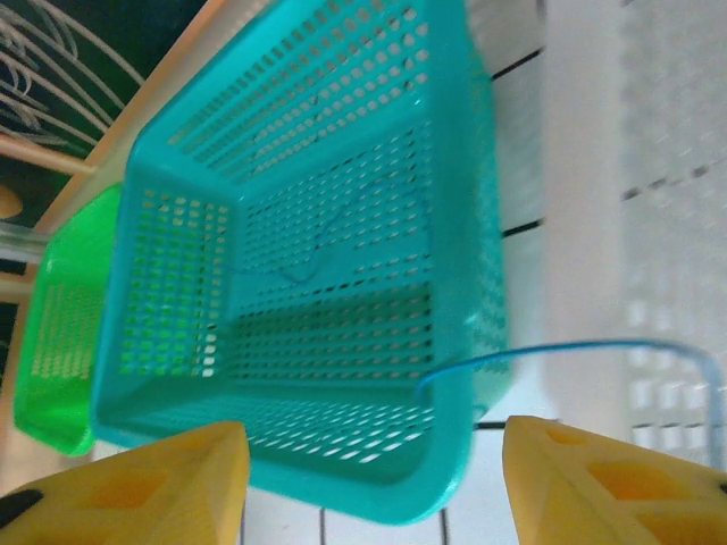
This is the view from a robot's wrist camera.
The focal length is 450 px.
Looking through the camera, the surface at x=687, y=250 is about 19 cm away.
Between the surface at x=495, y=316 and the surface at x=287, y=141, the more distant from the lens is the surface at x=287, y=141.
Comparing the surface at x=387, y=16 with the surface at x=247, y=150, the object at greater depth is the surface at x=247, y=150.
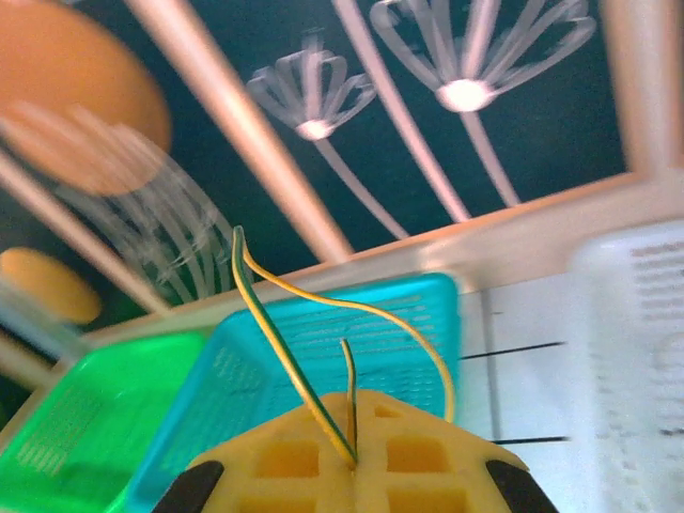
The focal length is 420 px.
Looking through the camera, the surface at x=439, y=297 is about 43 cm away.
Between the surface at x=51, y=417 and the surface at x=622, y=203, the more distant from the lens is the surface at x=51, y=417.
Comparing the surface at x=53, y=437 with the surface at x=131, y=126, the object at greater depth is the surface at x=53, y=437.
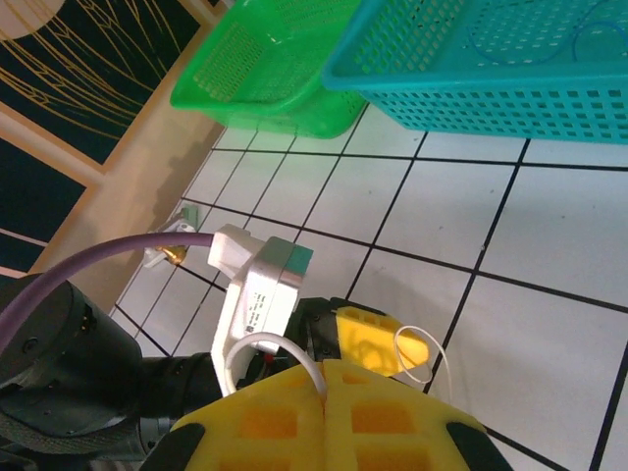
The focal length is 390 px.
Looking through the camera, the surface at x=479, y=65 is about 39 cm away.
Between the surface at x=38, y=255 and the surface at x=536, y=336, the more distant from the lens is the surface at x=38, y=255.
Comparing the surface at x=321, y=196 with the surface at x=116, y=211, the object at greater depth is the surface at x=116, y=211.
